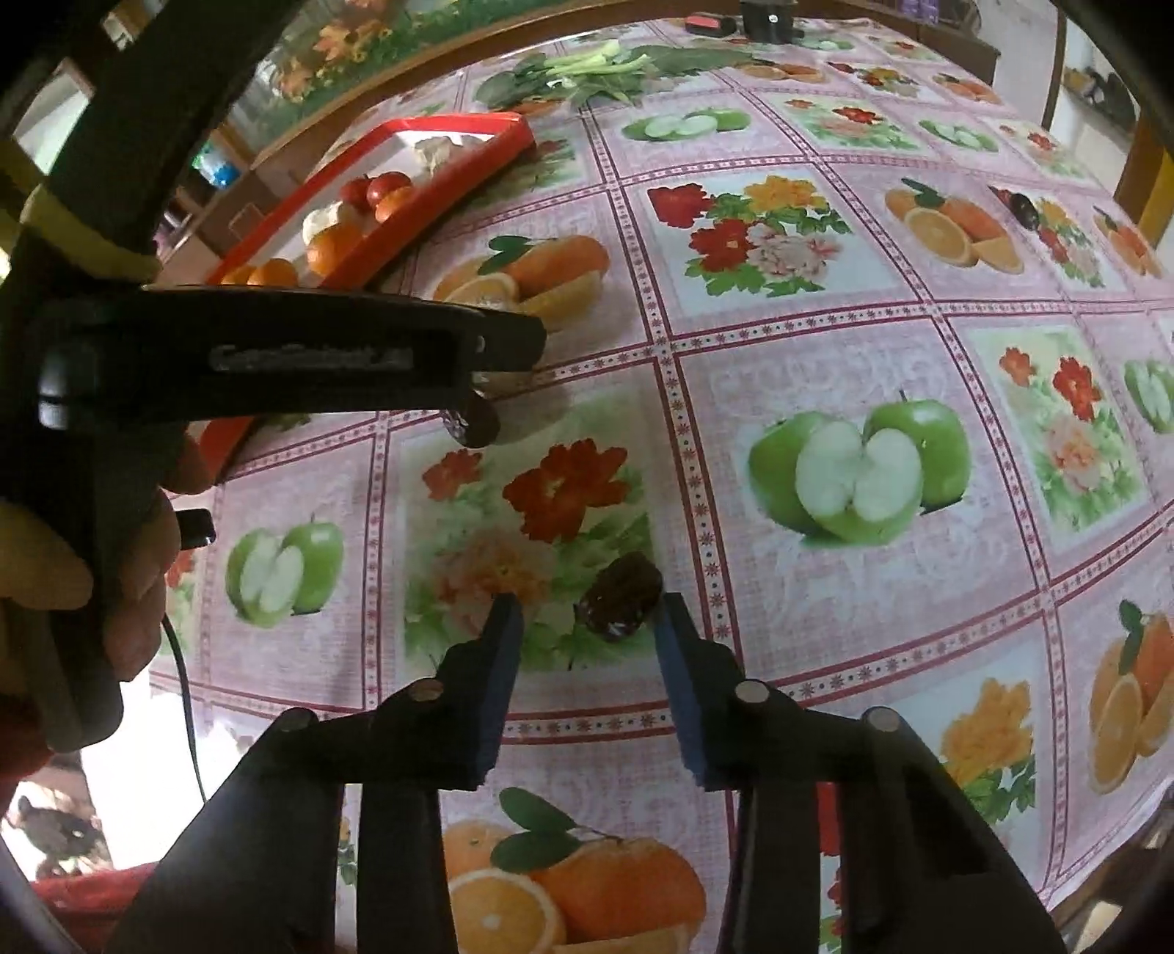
**If an object at the centre and the red tomato at <385, 183> were listed from left to right, would the red tomato at <385, 183> be listed before or after the centre object?
A: before
B: after**
A: before

**Which way would a fan aimed from the small dark fruit at <621, 597> at the red tomato at <385, 183> push the air, right or left as seen by the camera?
A: right
B: left**
B: left

**If the photo is cropped starting at the lower edge, would the red tomato at <385, 183> be removed before the small dark fruit at <621, 597>?
A: yes
B: no**
B: no

